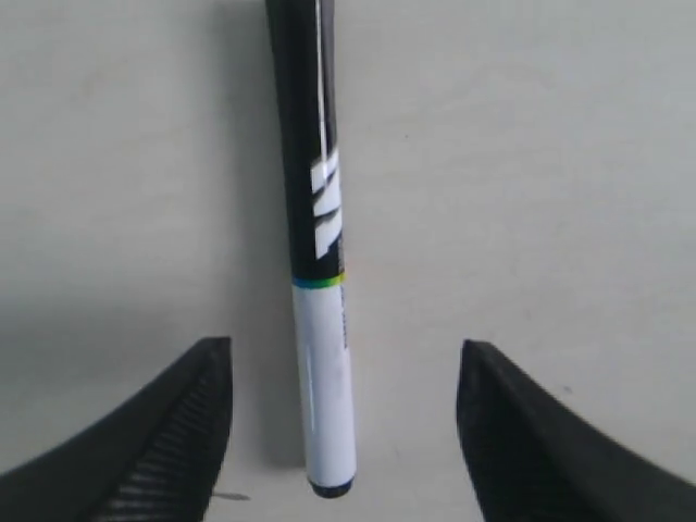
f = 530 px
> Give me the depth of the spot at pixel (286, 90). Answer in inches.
5.3 in.
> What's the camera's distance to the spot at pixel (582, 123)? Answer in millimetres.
152 mm.
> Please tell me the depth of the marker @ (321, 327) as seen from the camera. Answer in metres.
0.149 m.
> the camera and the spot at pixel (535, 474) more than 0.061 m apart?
Yes.
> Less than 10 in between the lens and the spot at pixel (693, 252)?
Yes.
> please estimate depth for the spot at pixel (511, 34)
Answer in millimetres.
144 mm.
